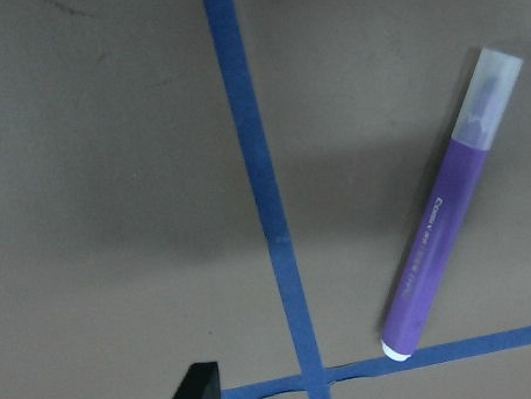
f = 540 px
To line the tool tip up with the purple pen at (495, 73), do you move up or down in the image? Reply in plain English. To face the purple pen head-on, the arm should shift in its camera frame up.
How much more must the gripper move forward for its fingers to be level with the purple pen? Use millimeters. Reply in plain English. Projected onto the approach axis, the distance from the fingertips to the purple pen comes to 45 millimeters.
